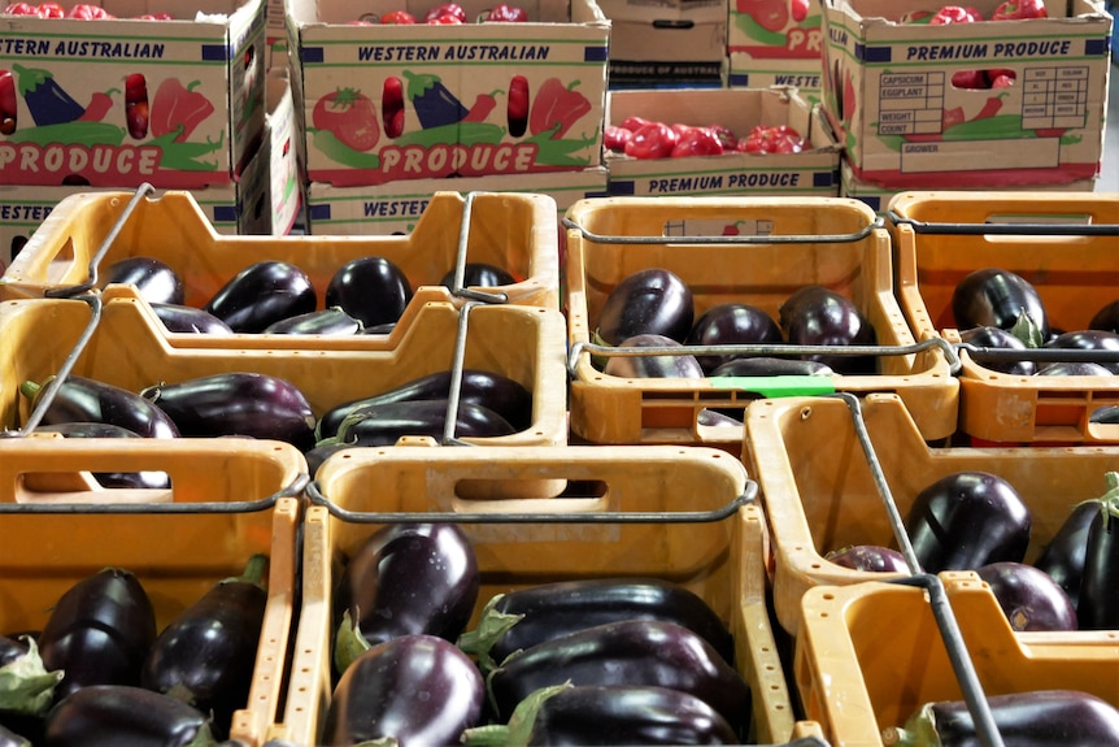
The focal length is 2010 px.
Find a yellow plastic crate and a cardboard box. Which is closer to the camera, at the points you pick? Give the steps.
Yellow plastic crate: pixel (734, 283), depth ~ 200.2 cm
Cardboard box: pixel (726, 166), depth ~ 257.9 cm
Comparison: 200.2 < 257.9
Closer: yellow plastic crate
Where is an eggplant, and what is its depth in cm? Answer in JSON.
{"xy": [586, 612], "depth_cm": 139.4}
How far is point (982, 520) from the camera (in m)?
1.507
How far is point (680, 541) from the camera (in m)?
1.452
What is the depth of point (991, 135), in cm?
252.1
